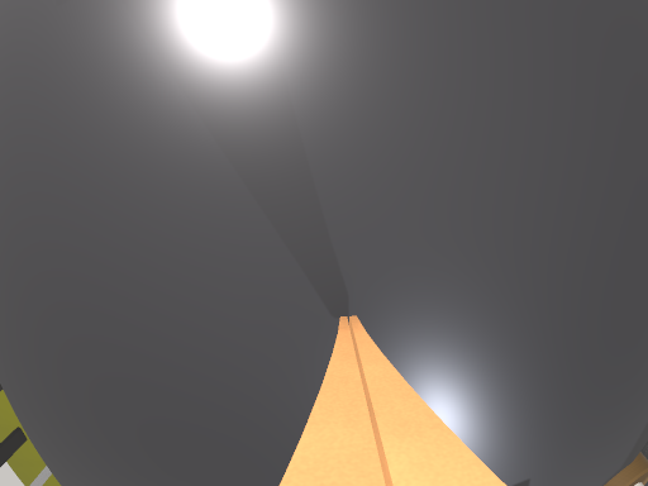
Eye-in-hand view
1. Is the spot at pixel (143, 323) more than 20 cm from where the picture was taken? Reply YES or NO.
NO
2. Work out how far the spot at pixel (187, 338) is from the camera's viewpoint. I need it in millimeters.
113 mm
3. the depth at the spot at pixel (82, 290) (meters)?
0.112 m
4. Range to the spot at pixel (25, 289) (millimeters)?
116 mm
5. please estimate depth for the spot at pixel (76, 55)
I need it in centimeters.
8.8 cm
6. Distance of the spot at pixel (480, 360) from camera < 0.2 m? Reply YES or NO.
YES
